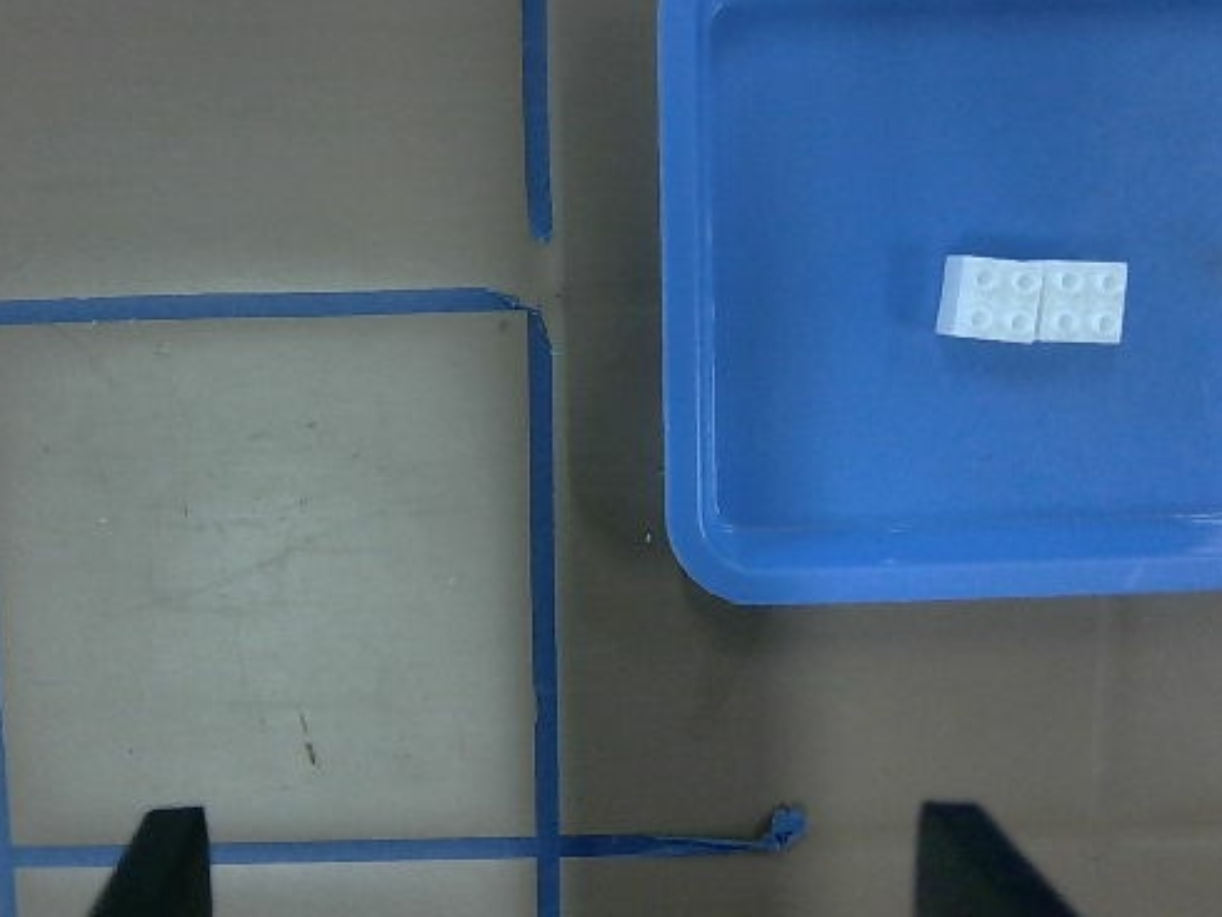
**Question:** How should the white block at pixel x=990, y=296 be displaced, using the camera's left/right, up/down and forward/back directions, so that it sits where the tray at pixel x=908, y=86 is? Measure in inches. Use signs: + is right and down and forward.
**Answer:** -1.2, -3.4, +0.4

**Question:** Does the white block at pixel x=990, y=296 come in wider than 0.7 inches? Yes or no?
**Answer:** yes

